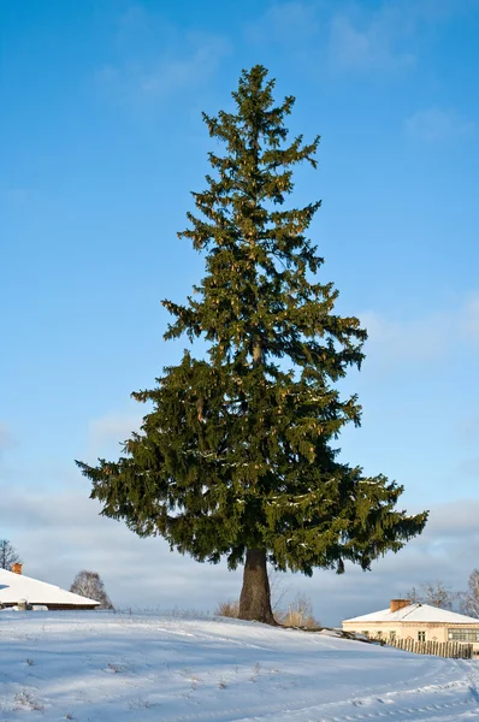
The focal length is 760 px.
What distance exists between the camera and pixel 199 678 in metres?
11.5

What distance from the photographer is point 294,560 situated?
21.2 meters

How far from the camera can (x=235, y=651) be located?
14.5 m

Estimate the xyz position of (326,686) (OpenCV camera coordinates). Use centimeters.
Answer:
(147, 547, 1273)

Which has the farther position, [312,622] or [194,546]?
[312,622]

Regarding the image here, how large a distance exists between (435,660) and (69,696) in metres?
13.8

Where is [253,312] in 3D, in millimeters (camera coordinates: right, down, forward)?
(440, -1550, 24094)

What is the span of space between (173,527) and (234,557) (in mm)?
2371

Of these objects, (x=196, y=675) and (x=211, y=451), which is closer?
(x=196, y=675)

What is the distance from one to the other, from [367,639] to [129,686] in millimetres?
14815

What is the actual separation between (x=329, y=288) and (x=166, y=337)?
557 cm

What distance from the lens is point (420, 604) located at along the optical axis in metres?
60.0

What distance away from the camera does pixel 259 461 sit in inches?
842

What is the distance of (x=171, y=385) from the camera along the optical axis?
22.2 meters

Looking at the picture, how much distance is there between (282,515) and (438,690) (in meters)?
7.25

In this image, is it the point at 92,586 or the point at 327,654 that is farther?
the point at 92,586

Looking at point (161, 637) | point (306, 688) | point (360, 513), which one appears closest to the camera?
point (306, 688)

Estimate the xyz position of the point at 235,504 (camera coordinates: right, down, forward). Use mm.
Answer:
(-114, 3892, 20500)

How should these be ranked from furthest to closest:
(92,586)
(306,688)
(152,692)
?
(92,586) → (306,688) → (152,692)

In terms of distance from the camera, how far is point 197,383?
2214 cm

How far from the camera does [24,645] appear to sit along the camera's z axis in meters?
11.8

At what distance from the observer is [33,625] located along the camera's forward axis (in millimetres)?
14070

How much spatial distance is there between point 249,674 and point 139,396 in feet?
39.4
